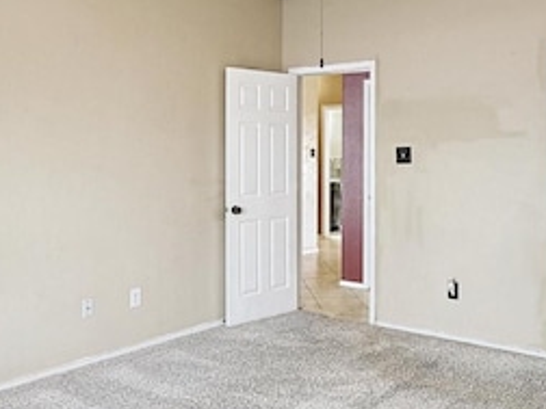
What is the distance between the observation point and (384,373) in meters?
4.09

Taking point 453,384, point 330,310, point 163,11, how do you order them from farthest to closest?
point 330,310
point 163,11
point 453,384

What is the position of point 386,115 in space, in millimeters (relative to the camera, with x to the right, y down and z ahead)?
(892, -706, 5036)

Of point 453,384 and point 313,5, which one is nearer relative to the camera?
point 453,384

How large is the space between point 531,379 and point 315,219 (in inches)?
220

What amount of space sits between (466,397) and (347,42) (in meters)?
2.89

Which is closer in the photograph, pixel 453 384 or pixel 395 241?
pixel 453 384

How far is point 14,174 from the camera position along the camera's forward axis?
3869 mm

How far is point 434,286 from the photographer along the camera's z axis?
16.0 ft

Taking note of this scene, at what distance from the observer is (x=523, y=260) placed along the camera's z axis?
14.5 feet

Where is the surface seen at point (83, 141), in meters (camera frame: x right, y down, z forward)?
(-1.22, -0.42, 4.20)

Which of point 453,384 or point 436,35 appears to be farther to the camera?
point 436,35

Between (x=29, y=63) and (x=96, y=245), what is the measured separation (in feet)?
4.07

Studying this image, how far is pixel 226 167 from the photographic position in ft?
16.9

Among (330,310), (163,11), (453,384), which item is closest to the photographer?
(453,384)

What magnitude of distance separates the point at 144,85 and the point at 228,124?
0.82 m

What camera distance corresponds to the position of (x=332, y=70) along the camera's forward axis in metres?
5.38

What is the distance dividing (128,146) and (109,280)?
0.91m

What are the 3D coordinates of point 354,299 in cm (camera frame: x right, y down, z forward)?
(75, 86, 610)

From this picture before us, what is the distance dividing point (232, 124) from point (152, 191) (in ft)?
2.92

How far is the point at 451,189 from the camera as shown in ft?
15.5

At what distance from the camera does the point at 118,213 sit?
176 inches

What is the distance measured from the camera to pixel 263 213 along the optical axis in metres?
5.43
